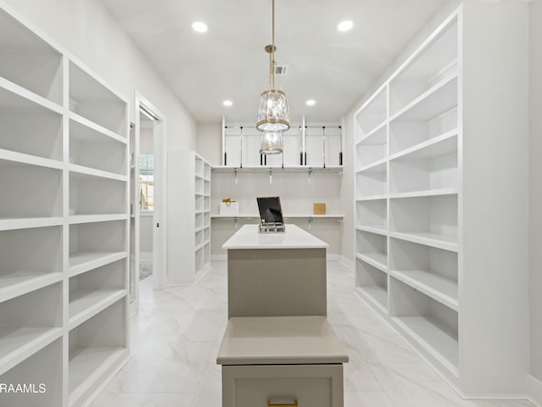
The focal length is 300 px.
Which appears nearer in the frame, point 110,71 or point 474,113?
point 474,113

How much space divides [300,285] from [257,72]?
3174mm

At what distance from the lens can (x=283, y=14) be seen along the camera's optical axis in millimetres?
2836

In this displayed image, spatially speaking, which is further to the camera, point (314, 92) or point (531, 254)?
point (314, 92)

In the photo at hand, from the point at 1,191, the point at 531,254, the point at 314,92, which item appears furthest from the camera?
the point at 314,92

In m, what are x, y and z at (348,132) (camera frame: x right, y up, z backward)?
(1.47, 1.36, -5.76)

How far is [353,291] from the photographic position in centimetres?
411

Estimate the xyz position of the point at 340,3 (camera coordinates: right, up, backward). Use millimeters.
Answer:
(617, 1778, -2689)

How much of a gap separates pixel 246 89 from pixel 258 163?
1.91 m

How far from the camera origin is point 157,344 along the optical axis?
2522 mm

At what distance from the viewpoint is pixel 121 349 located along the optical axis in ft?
7.36

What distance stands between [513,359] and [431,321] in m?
1.02

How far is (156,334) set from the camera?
2734mm

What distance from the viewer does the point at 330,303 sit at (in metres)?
3.58

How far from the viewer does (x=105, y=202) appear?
2.25m

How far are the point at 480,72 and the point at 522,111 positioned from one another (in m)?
0.35

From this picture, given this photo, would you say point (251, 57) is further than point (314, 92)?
No

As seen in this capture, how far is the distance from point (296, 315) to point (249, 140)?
16.0 ft

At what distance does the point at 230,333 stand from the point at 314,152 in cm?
516

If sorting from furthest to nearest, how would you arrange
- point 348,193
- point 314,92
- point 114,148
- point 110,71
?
1. point 348,193
2. point 314,92
3. point 110,71
4. point 114,148

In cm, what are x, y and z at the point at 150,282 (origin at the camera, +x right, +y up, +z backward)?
(-188, -124, -468)

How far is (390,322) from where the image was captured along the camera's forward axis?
2943 mm

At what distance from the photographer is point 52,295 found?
153cm
